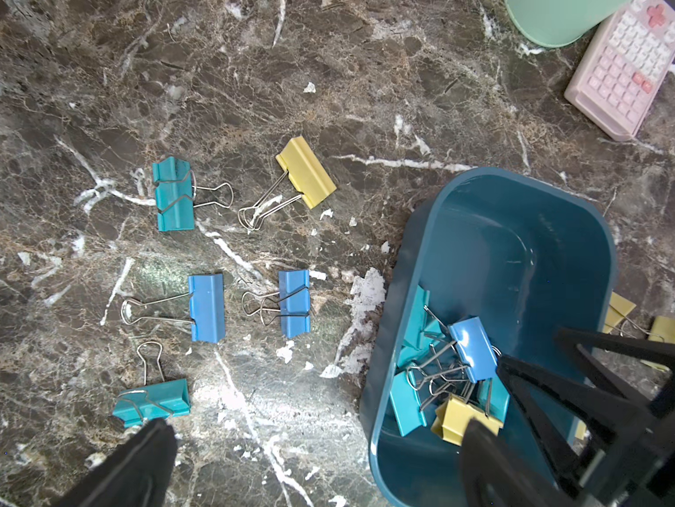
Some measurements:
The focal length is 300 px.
- In this image, is the blue clip at (476, 354) narrower than 2.7 inches? Write 1 for yes and 0 for no.
= 1
- The blue clip at (476, 354), length end to end, in inches? Just the number.
= 2.0
- Now find how far the mint-green cylindrical cup at (553, 23) is from the blue clip at (476, 354). In inches, please. Just the number.
= 11.3
